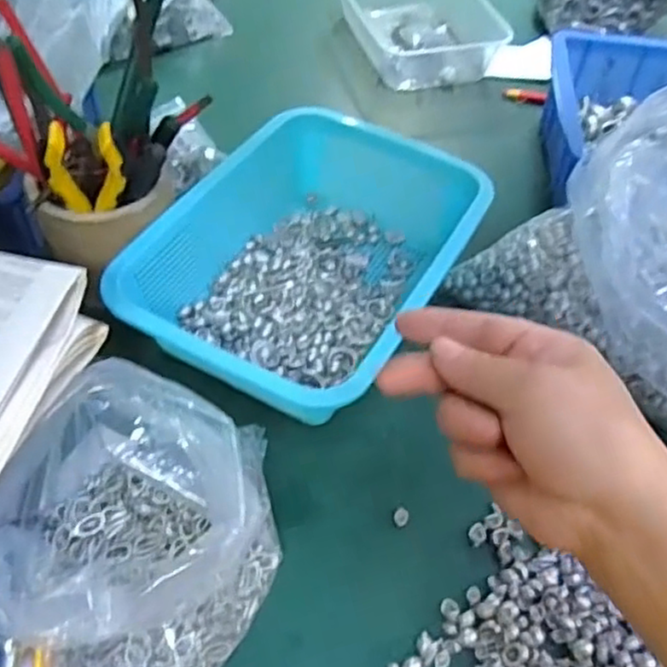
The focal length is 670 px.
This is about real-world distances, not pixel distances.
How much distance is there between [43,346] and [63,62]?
0.281 m

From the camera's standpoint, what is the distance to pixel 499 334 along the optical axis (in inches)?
11.60

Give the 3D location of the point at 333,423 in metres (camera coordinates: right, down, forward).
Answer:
(0.000, 0.063, 0.462)

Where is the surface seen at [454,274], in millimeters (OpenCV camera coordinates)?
(97, -47, 536)

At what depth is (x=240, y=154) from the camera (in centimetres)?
54.4

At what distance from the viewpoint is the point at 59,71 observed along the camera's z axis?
0.521m

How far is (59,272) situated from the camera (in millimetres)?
362

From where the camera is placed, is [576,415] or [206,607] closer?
[576,415]

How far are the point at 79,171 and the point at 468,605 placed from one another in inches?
14.70

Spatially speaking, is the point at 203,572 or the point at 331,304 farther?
the point at 331,304

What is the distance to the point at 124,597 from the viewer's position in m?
0.346

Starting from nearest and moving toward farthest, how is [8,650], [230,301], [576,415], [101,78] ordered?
1. [576,415]
2. [8,650]
3. [230,301]
4. [101,78]

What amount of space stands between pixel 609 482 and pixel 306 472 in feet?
0.763

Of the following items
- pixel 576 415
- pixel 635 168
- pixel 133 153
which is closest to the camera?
pixel 576 415

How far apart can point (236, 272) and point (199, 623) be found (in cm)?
27.0

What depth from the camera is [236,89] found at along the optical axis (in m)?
0.733

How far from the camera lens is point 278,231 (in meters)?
0.567

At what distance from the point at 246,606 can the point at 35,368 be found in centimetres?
17.2

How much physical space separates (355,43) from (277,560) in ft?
1.973

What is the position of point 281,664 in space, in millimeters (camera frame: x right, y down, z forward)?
(-29, 182, 356)

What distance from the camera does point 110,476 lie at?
388 millimetres

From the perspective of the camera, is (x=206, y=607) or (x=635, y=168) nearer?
(x=206, y=607)

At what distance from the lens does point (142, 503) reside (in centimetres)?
37.3
